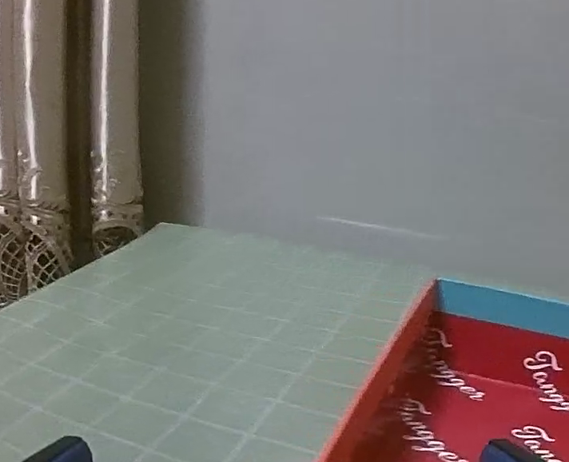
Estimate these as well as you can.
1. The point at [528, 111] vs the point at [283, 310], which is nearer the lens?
the point at [283, 310]
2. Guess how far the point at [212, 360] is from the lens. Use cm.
35.4 centimeters
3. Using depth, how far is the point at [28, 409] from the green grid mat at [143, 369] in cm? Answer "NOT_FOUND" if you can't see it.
7.5 centimeters
